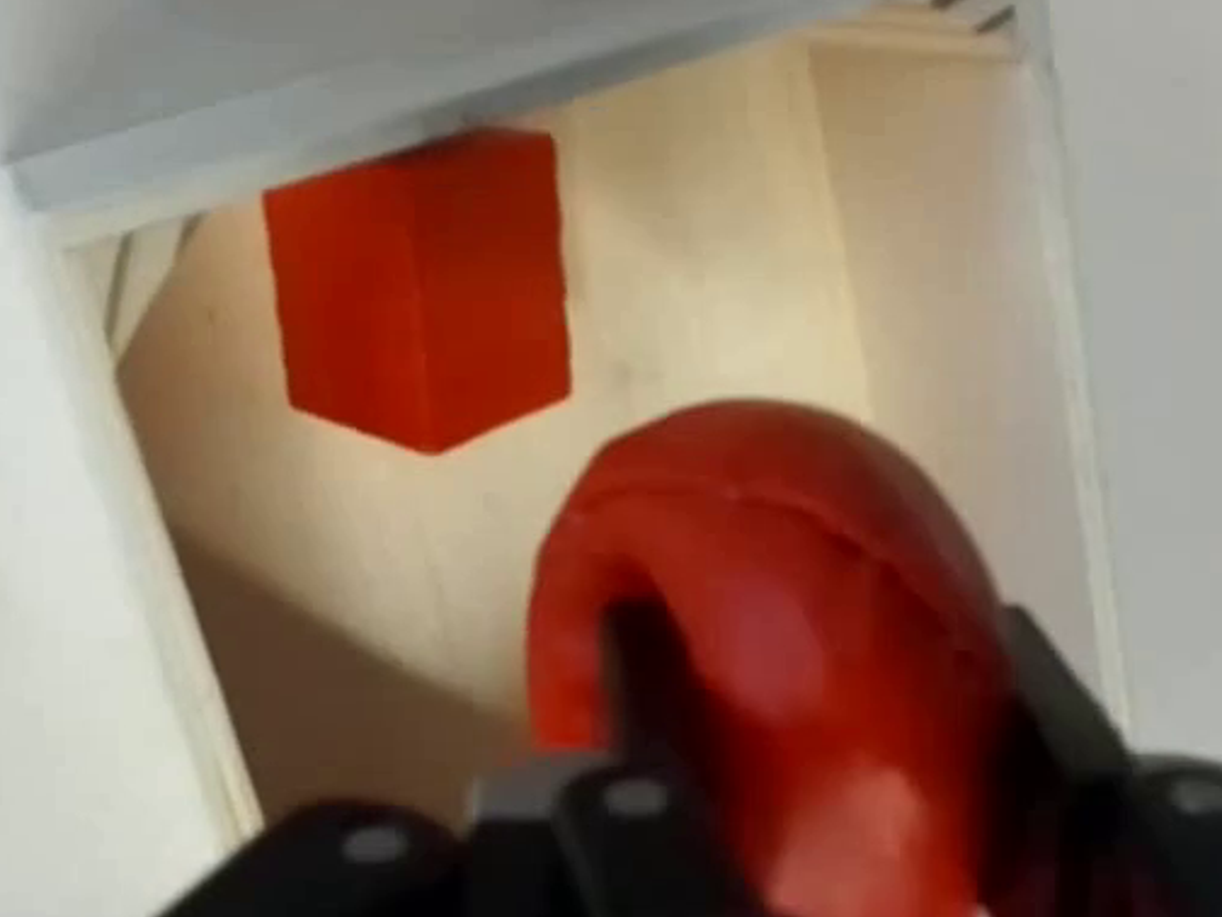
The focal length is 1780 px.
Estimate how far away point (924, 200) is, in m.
0.269
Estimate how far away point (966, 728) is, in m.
0.144
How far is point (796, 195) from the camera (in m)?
0.296
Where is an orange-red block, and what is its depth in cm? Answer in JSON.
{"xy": [413, 238], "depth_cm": 24.1}
